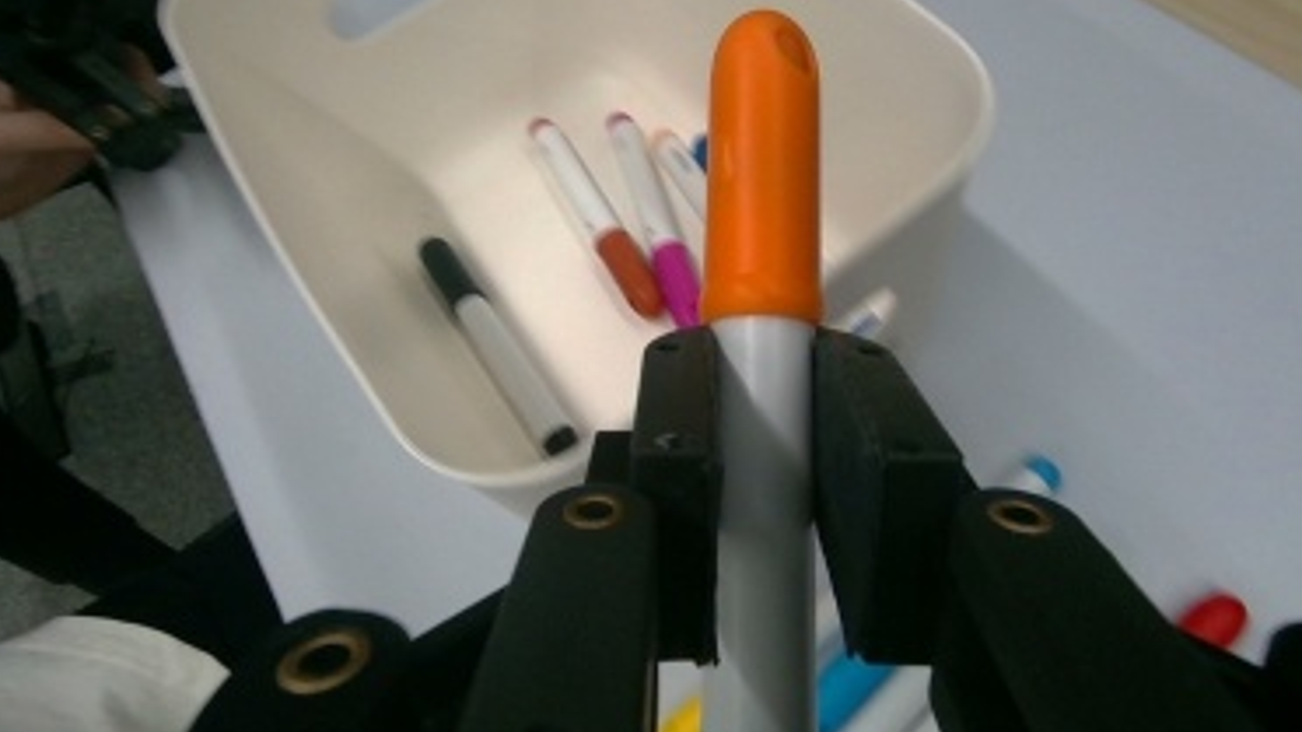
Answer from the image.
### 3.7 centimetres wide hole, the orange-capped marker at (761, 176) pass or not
Yep

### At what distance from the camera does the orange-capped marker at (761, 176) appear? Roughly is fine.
11 centimetres

